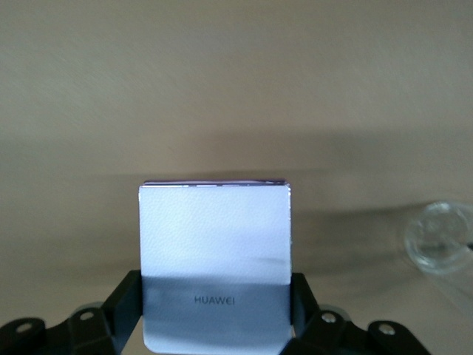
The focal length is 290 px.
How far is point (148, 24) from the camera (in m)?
0.192
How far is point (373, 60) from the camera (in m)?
0.204
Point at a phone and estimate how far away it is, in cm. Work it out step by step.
Position in the image: (216, 237)
Opposite edges: (141, 268), (290, 267)
Size in pixels = √((290 − 141)² + (268 − 267)²) = 149 px
Actual size ≈ 7.2 cm
Distance = focal length × actual size / size in pixels = 290 × 7.2 / 149 = 14.0 cm
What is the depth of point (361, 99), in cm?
21.0
